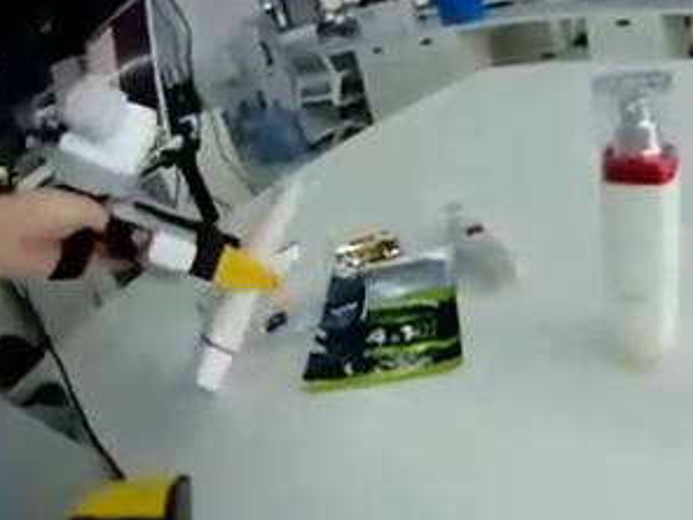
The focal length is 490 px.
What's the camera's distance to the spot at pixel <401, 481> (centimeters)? roughly 24.6 cm
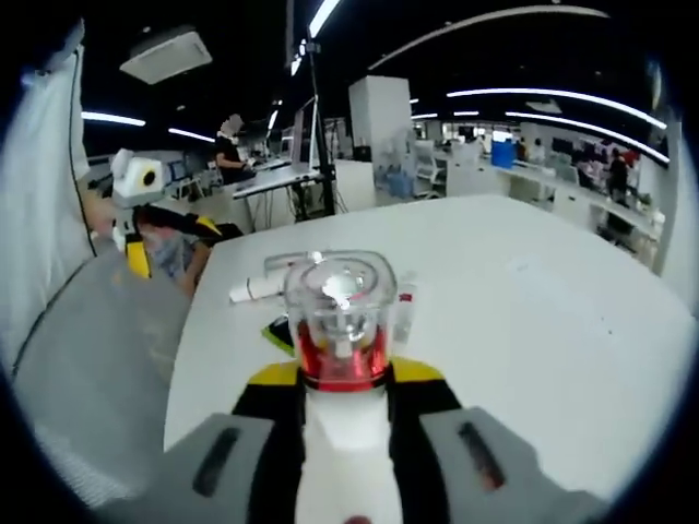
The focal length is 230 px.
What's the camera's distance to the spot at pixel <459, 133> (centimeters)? roughly 422.3 cm
